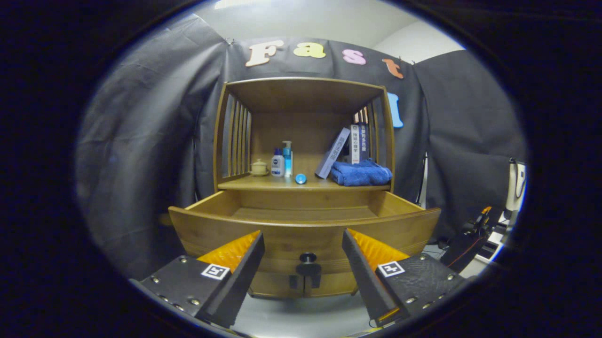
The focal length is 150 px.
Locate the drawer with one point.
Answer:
(282, 229)

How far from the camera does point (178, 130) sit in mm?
533

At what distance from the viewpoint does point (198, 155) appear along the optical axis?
0.693 metres

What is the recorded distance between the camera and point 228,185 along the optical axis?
1.372ft

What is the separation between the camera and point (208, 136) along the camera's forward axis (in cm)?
70.8

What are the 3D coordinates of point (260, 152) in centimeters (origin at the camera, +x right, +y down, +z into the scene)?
(-22.3, -13.0, 75.0)

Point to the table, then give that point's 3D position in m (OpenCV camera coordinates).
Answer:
(264, 184), at (-0.122, 0.033, 0.448)

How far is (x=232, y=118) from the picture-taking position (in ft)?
1.592

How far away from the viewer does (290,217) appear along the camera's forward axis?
0.468m

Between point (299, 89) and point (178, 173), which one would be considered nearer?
point (299, 89)

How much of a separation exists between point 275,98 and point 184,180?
0.649 m

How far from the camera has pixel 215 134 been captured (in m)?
0.386

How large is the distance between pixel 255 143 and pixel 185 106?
0.479 meters

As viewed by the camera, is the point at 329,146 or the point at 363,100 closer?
the point at 363,100

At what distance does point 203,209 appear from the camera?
0.957 ft

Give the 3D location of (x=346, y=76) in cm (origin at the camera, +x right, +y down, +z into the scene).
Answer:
(28.2, -76.0, 80.2)

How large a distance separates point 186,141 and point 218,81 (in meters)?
0.497

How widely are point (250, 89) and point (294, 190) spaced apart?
432 mm

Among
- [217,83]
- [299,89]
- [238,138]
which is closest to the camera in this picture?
[299,89]
